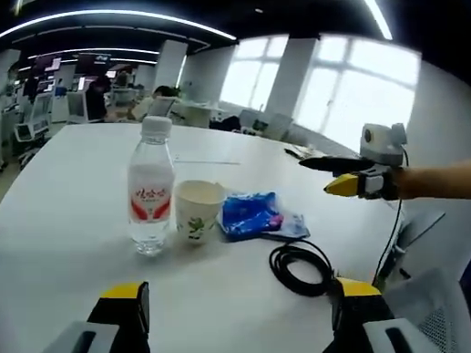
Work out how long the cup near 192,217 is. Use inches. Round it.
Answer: Looks like 4 in.
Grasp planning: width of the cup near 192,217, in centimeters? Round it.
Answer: Looks like 6 cm.
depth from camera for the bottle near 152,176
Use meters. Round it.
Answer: I'd estimate 0.19 m.
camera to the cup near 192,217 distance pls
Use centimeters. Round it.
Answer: It's 26 cm away.
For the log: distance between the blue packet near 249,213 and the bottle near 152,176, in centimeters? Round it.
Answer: Looks like 21 cm.
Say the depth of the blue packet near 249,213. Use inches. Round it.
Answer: The camera is 14 in from the blue packet near 249,213.
